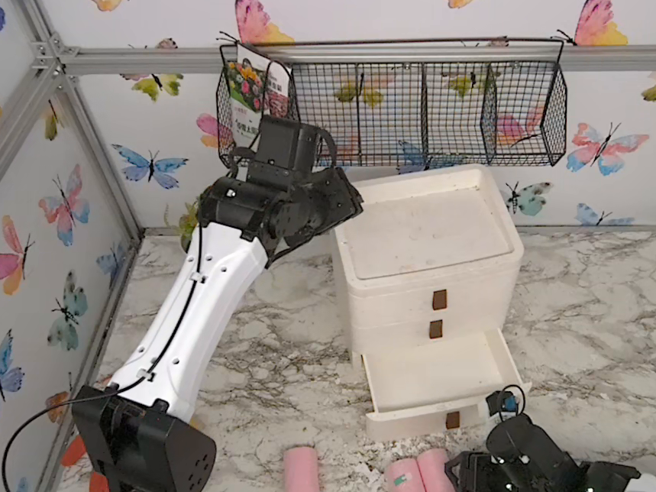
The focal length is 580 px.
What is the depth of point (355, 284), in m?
0.83
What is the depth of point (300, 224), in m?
0.66
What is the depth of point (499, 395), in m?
0.78
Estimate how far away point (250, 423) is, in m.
0.95
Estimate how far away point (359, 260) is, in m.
0.86
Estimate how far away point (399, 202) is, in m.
0.94
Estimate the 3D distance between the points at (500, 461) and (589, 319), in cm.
52.4
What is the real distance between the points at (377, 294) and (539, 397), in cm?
36.9
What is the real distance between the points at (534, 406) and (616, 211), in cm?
51.0
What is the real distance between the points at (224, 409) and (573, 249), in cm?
76.3
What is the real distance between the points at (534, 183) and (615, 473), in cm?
71.2
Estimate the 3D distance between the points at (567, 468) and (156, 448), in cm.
44.4
